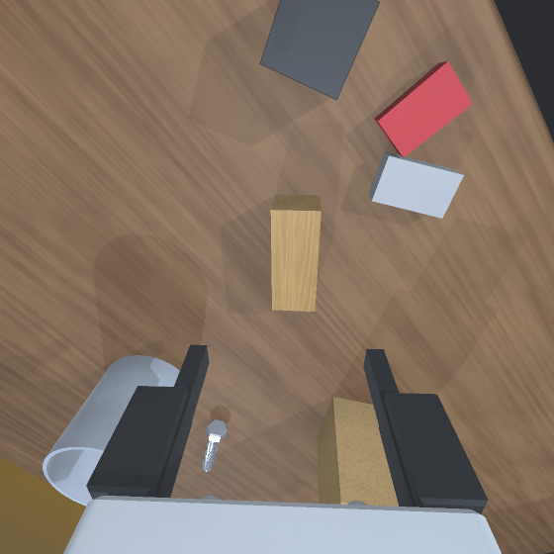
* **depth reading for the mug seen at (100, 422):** 256 mm
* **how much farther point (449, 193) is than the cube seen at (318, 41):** 53 mm
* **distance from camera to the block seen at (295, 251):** 216 mm
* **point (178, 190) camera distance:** 236 mm
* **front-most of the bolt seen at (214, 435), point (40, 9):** point (40, 9)
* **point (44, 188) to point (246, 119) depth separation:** 34 mm
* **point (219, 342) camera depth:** 303 mm
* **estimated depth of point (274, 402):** 336 mm
